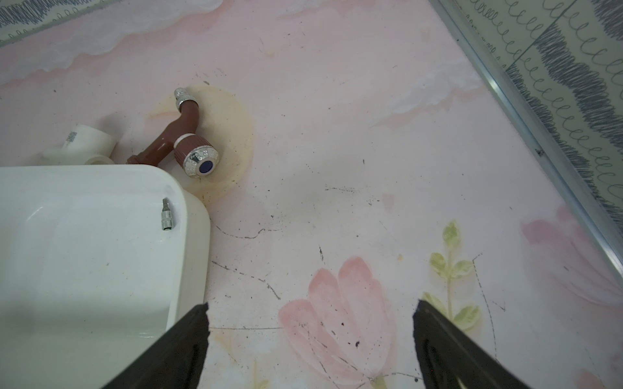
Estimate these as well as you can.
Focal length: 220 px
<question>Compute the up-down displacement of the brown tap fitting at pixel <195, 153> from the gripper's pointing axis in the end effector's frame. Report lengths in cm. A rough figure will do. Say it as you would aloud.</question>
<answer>two centimetres up</answer>
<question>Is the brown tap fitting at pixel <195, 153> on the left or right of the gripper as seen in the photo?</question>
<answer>left</answer>
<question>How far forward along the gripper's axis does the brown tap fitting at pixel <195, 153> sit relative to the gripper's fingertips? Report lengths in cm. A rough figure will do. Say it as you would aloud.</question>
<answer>fifteen centimetres</answer>
